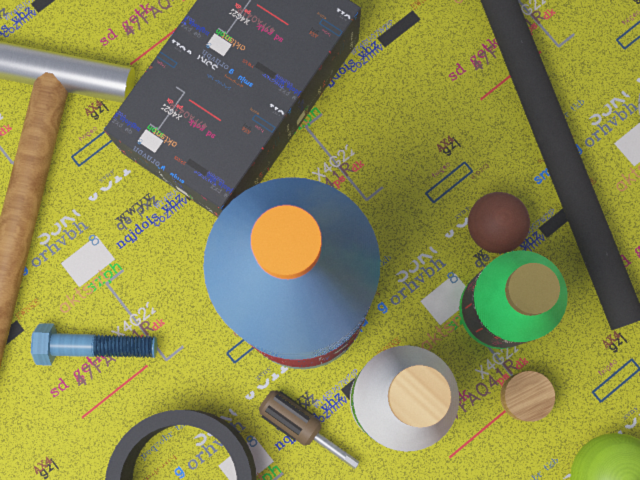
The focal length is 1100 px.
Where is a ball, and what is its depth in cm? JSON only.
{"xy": [498, 222], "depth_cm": 74.2}
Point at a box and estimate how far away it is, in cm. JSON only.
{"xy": [232, 92], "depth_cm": 72.8}
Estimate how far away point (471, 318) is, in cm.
72.5
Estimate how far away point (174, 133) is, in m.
0.724
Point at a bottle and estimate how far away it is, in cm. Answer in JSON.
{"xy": [293, 270], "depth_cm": 46.7}
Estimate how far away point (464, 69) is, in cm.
80.2
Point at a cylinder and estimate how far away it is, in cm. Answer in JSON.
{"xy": [527, 396], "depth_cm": 74.5}
